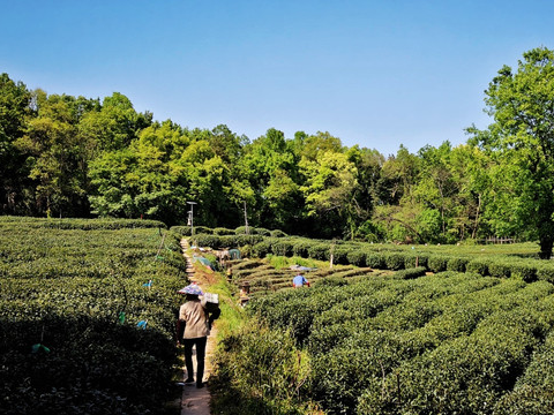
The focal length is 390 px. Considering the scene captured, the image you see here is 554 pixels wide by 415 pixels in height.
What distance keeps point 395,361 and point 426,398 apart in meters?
1.48

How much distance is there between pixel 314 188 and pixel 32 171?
29607mm

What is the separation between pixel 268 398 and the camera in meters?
6.93

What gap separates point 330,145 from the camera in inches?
2065

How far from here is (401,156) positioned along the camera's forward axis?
57.1 metres

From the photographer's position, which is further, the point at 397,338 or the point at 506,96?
the point at 506,96

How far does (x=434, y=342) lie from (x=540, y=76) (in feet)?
70.8

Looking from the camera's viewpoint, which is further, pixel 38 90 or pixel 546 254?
pixel 38 90

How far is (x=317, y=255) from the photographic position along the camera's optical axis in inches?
1097

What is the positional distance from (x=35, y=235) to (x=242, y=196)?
24.1 m

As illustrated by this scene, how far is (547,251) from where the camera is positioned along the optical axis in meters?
22.7

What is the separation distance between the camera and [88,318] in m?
8.22

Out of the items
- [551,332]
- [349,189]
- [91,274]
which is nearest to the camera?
[551,332]

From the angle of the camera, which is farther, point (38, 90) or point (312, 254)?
point (38, 90)

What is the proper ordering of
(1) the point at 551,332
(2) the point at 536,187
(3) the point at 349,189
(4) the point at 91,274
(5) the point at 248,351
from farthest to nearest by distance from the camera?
(3) the point at 349,189, (2) the point at 536,187, (4) the point at 91,274, (1) the point at 551,332, (5) the point at 248,351

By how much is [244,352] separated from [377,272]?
1709 cm

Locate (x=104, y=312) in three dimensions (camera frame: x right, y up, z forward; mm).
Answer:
(-3674, -2270, 8742)

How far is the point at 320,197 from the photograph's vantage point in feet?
153

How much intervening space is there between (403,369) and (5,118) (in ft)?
159

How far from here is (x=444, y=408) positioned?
19.7 feet

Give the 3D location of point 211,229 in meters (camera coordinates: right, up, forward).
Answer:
(-6.33, -2.23, 39.22)

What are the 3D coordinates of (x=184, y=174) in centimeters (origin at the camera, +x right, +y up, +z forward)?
(-982, 352, 4280)

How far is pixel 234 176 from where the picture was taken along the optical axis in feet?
161
